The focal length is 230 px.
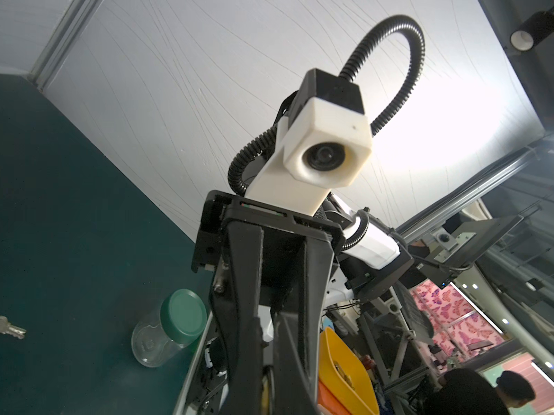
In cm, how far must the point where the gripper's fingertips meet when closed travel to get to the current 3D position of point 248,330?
1.2

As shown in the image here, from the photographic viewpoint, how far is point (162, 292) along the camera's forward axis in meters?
0.51

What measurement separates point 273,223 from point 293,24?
2.011ft

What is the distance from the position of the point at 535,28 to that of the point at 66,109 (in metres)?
2.68

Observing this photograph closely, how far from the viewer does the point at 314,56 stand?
595 mm

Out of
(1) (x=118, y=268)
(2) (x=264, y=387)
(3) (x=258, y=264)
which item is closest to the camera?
(2) (x=264, y=387)

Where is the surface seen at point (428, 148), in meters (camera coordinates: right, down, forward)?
(0.423, -0.158, 0.674)

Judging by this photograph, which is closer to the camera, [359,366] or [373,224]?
[373,224]

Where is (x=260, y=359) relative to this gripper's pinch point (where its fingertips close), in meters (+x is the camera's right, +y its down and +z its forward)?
(0.001, -0.002, -0.019)

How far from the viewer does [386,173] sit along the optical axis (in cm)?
69.7

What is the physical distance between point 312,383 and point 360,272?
0.38 metres

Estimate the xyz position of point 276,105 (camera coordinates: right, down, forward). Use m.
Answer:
(-0.004, -0.264, 0.634)

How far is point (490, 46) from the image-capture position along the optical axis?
0.59 meters

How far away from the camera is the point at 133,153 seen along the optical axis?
0.68 meters

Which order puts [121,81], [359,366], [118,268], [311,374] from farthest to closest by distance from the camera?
[359,366]
[121,81]
[118,268]
[311,374]

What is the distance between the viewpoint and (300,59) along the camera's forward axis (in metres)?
0.60

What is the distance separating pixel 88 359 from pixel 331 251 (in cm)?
41.5

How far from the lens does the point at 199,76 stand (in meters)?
0.61

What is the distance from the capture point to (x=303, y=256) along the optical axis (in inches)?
5.53

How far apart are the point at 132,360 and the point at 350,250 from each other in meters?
0.40

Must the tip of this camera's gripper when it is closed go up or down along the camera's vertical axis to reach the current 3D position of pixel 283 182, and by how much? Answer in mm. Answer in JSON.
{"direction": "up", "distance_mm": 63}

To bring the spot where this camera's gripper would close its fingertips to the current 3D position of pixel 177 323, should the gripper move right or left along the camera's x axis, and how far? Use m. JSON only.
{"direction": "left", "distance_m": 0.153}

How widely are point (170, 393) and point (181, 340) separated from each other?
11.7cm

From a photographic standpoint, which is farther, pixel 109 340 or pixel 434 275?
pixel 434 275

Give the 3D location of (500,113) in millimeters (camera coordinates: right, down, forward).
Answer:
(592, -234, 644)

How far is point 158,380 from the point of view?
403mm
